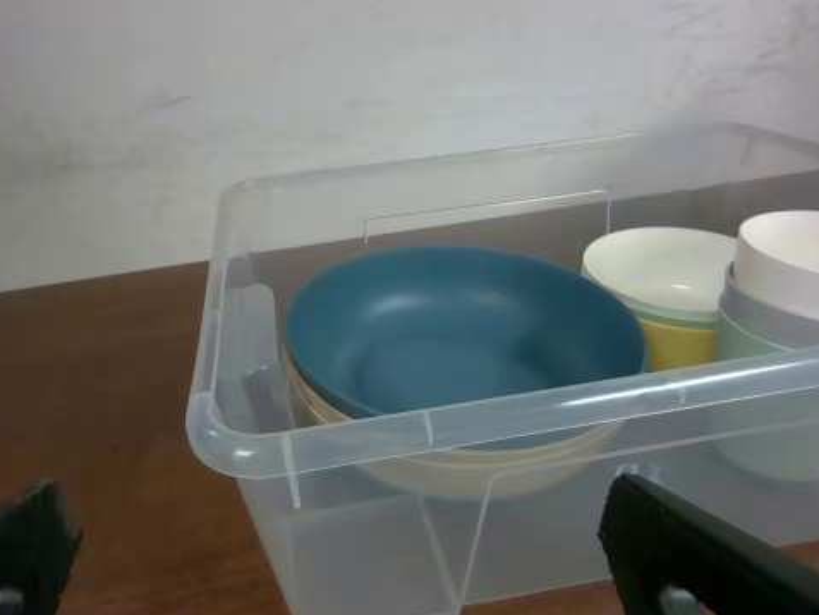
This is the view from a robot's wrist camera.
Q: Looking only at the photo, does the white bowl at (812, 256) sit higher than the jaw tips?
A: Yes.
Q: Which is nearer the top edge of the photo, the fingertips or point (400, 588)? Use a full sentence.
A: The fingertips are closer to the top edge than point (400, 588).
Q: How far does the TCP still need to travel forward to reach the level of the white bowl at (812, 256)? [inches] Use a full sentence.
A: Projected onto the approach axis, the distance from the fingertips to the white bowl at (812, 256) comes to 6.5 inches.
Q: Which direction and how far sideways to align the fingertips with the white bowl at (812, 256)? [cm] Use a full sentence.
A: The arm's lateral step to align the jaws with the white bowl at (812, 256) is 21.4 centimetres to the right.
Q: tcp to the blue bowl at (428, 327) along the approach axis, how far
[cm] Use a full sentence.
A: The forward offset of the blue bowl at (428, 327) from the gripper's fingertips along the approach axis is 28.0 centimetres.
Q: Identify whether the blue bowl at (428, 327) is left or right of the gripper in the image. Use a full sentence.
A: Relative to my fingers, the blue bowl at (428, 327) is on my right.
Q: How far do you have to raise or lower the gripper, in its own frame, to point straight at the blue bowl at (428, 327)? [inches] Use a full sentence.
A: The up/down move of the end effector in its own frame that lines it up with the blue bowl at (428, 327) is 4.4 inches down.
